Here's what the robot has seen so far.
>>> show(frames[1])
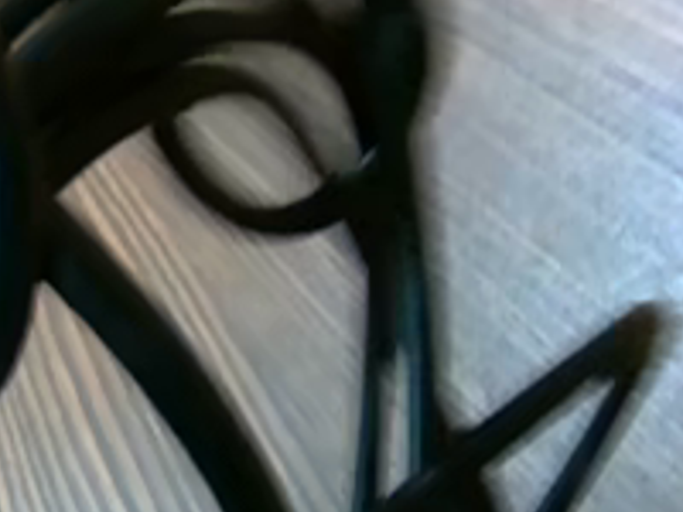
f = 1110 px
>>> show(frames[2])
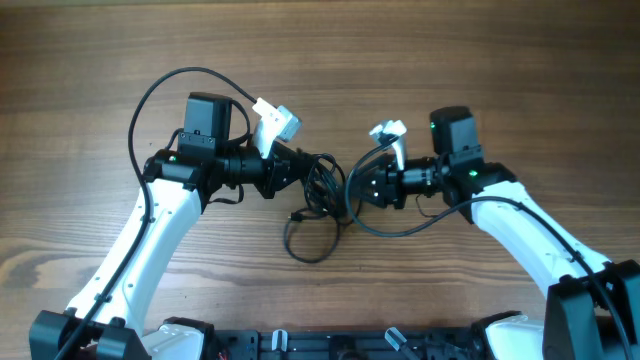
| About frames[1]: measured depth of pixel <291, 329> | 314 mm |
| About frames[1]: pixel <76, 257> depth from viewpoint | 91 mm |
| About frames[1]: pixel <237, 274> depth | 336 mm |
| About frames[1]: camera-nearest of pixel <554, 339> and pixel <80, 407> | Pixel <554, 339> |
